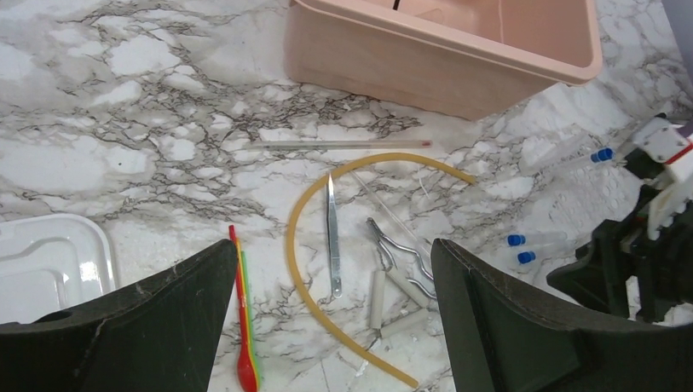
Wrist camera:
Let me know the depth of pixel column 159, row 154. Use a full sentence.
Pixel column 159, row 154 sits 331 millimetres from the camera.

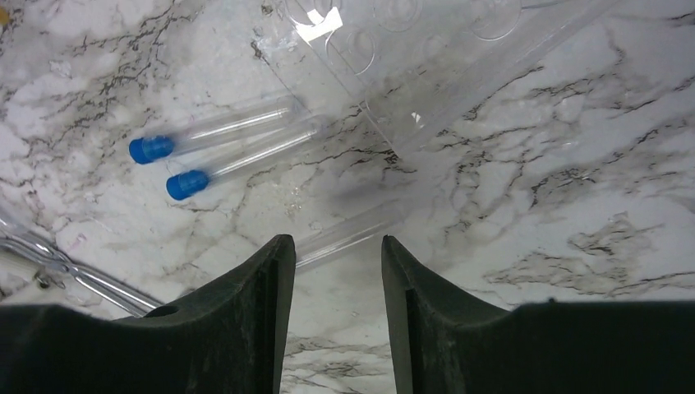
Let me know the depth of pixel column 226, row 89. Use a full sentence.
Pixel column 226, row 89 sits 157 millimetres from the camera.

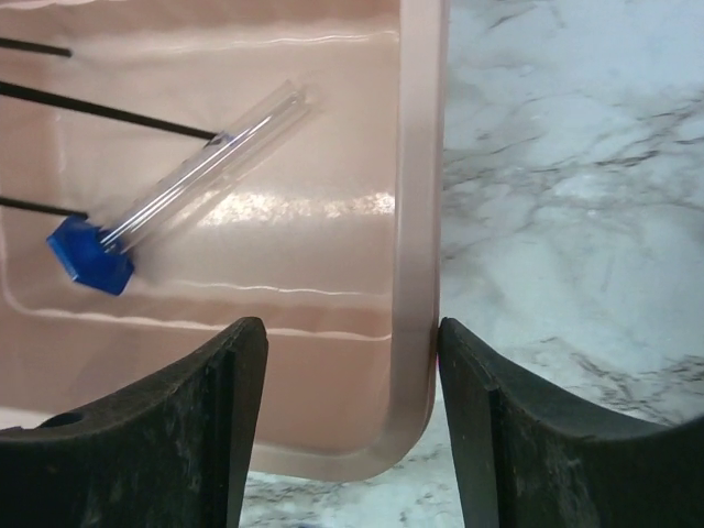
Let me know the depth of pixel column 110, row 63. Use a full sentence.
Pixel column 110, row 63 sits 300 millimetres from the camera.

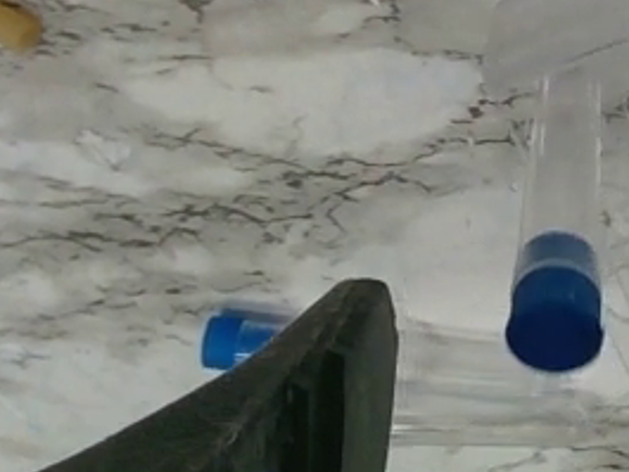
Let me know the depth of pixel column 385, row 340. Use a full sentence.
Pixel column 385, row 340 sits 142 millimetres from the camera.

